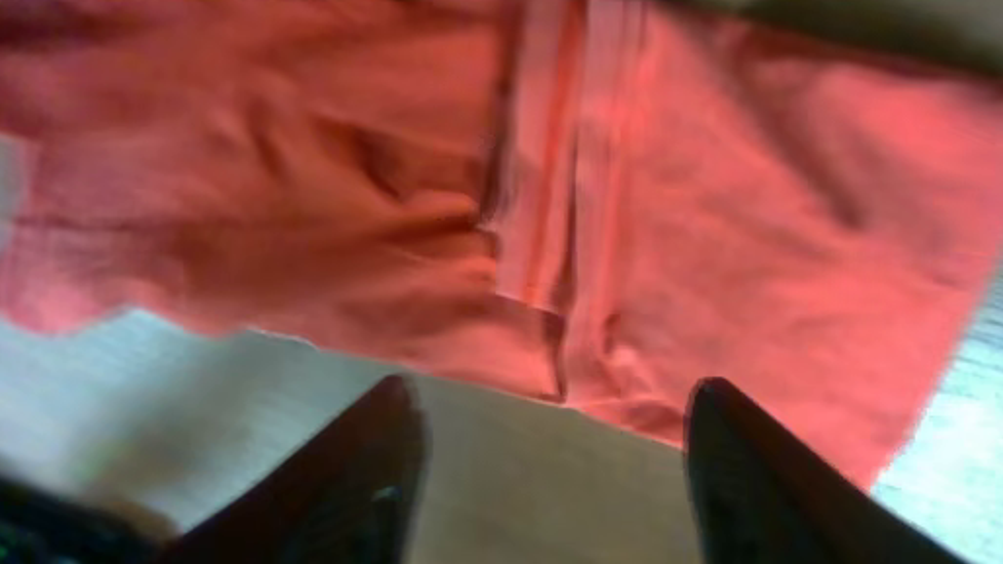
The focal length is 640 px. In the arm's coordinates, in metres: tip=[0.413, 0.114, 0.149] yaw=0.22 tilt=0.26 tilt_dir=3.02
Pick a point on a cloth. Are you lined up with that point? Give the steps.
Cloth: pixel (568, 192)
Where the gripper would land: (648, 202)
Offset right in the picture ≈ -0.027 m
Offset up in the picture ≈ 0.001 m
Picture right, in the arm's axes = (cos(yaw), sin(yaw)) = (cos(0.22), sin(0.22)) = (0.976, 0.218)
Picture up, in the arm's axes = (-sin(yaw), cos(yaw)) = (-0.218, 0.976)
Move = offset right × picture right + offset up × picture up = -0.027 × (0.976, 0.218) + 0.001 × (-0.218, 0.976) = (-0.027, -0.005) m
Target = tip + move = (0.413, 0.114) + (-0.027, -0.005) = (0.386, 0.109) m
Length of the move = √((-0.027)² + (-0.005)²) = 0.027 m
Lined up (within 0.02 m)? 0.027 ≥ 0.02, so no
